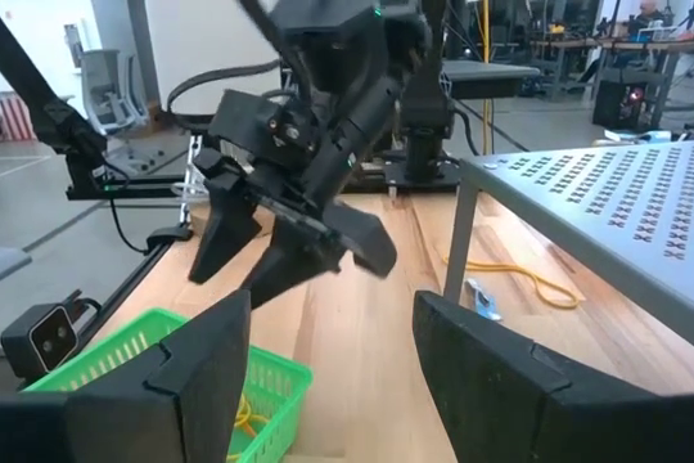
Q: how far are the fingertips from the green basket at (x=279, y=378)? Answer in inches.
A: 7.1
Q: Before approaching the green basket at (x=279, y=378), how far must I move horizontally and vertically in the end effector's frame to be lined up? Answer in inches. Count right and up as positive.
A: [-1.0, -5.1]
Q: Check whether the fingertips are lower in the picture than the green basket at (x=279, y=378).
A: no
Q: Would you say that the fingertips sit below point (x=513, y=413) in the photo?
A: no
